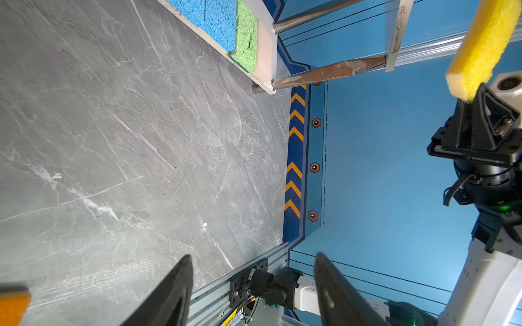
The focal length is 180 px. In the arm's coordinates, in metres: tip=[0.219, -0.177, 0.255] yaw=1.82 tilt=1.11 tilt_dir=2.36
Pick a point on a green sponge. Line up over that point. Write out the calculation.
Green sponge: pixel (243, 55)
Going straight down, the gripper lands at: (72, 208)
Offset right in the image ≈ 0.225 m
Offset up in the image ≈ 0.253 m
Image right, in the arm's axes = (cos(yaw), sin(yaw)) = (cos(1.82), sin(1.82)) = (-0.247, 0.969)
Image up, in the arm's axes = (-sin(yaw), cos(yaw)) = (-0.969, -0.247)
Move = offset right * image right + offset up * image up = 0.225 * (-0.247, 0.969) + 0.253 * (-0.969, -0.247) = (-0.301, 0.156) m
Target = tip + move = (0.219, -0.177) + (-0.301, 0.156) = (-0.082, -0.021) m
Distance to move = sqrt((-0.301)^2 + 0.156^2) = 0.339 m
Lined up already (within 0.02 m)? 0.339 >= 0.02, so no
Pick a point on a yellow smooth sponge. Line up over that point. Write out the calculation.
Yellow smooth sponge: pixel (468, 60)
Going straight down, the gripper lands at: (72, 208)
Offset right in the image ≈ 0.227 m
Offset up in the image ≈ 0.161 m
Image right, in the arm's axes = (cos(yaw), sin(yaw)) = (cos(1.82), sin(1.82)) = (-0.247, 0.969)
Image up, in the arm's axes = (-sin(yaw), cos(yaw)) = (-0.969, -0.247)
Move = offset right * image right + offset up * image up = 0.227 * (-0.247, 0.969) + 0.161 * (-0.969, -0.247) = (-0.212, 0.180) m
Target = tip + move = (0.219, -0.177) + (-0.212, 0.180) = (0.007, 0.003) m
Distance to move = sqrt((-0.212)^2 + 0.180^2) = 0.278 m
Lined up already (within 0.02 m)? 0.278 >= 0.02, so no
